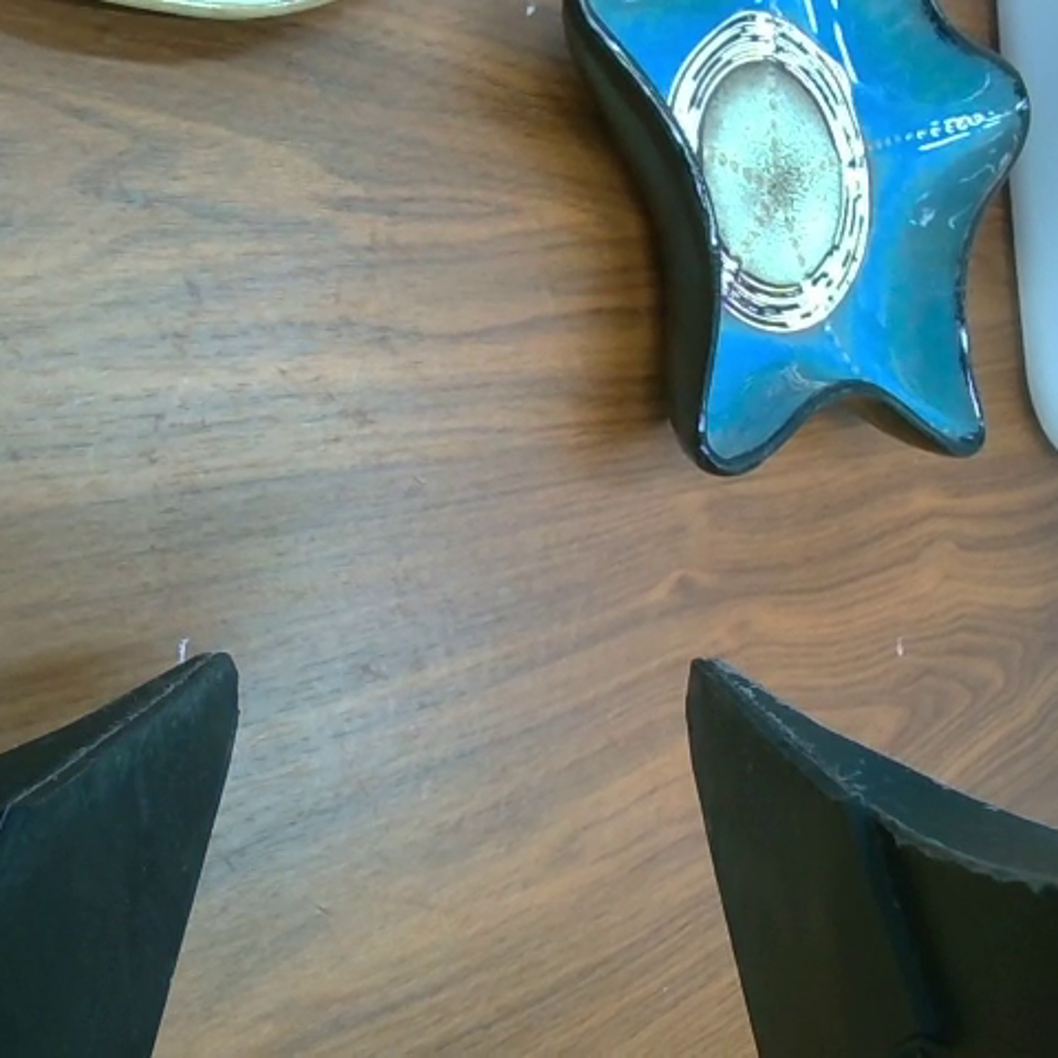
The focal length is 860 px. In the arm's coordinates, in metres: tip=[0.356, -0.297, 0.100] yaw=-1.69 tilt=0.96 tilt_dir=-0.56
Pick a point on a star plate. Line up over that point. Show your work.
Star plate: pixel (805, 199)
Going straight down, the gripper lands at: (298, 627)
Error right in the image ≈ 0.179 m
Error up in the image ≈ 0.142 m
Image right, in the arm's axes = (cos(yaw), sin(yaw)) = (cos(-1.69), sin(-1.69)) = (-0.119, -0.993)
Image up, in the arm's axes = (-sin(yaw), cos(yaw)) = (0.993, -0.119)
Move = error right · image right + error up · image up = 0.179 · (-0.119, -0.993) + 0.142 · (0.993, -0.119) = (0.120, -0.195) m
Target = tip + move = (0.356, -0.297) + (0.120, -0.195) = (0.476, -0.492) m
Length of the move = √(0.120² + (-0.195)²) = 0.229 m
Lined up before moving (within 0.02 m)? 0.229 ≥ 0.02, so no
